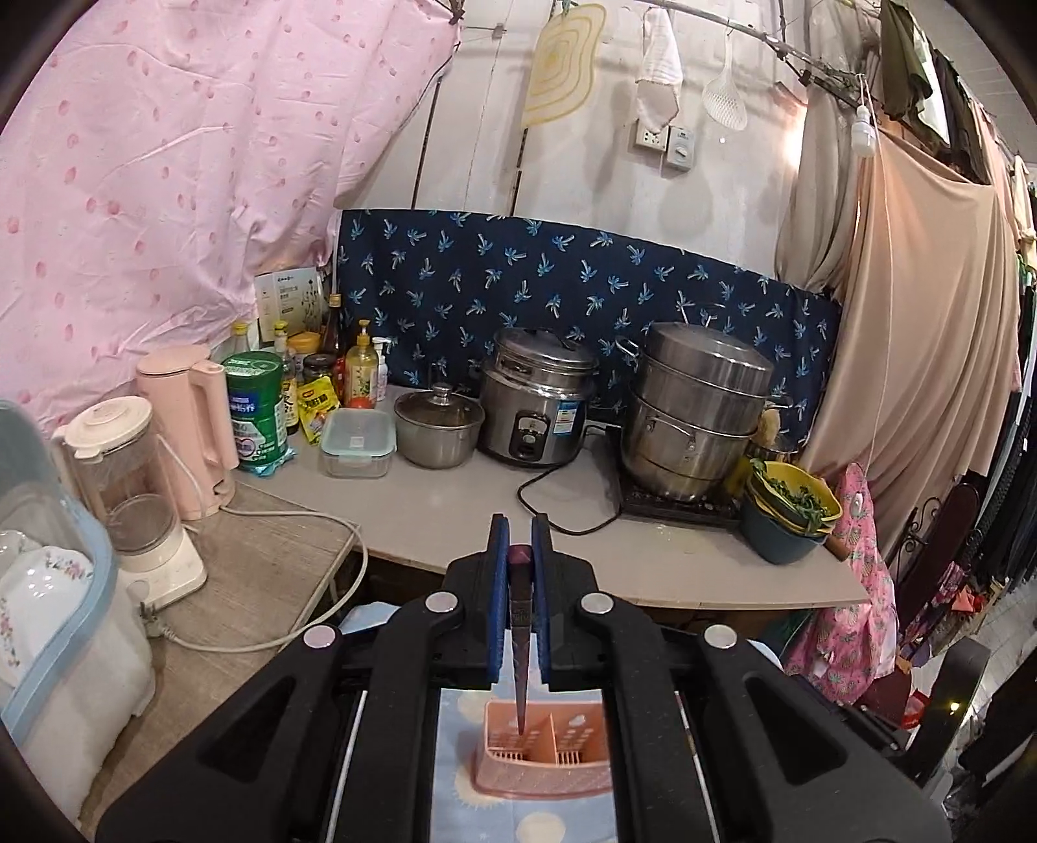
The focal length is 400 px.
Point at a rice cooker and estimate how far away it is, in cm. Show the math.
Position in the image: (538, 379)
Edge pixels: (481, 388), (587, 406)
Apparent size = √((587 − 481)² + (406 − 388)²) = 108 px
True size ≈ 22.4 cm
Depth = focal length × true size / apparent size = 400 × 22.4 / 108 = 83.0 cm
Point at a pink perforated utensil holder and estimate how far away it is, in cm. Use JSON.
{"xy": [552, 748], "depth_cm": 27.6}
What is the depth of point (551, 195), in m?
0.961
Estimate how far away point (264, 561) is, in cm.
44.0
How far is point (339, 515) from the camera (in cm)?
60.5
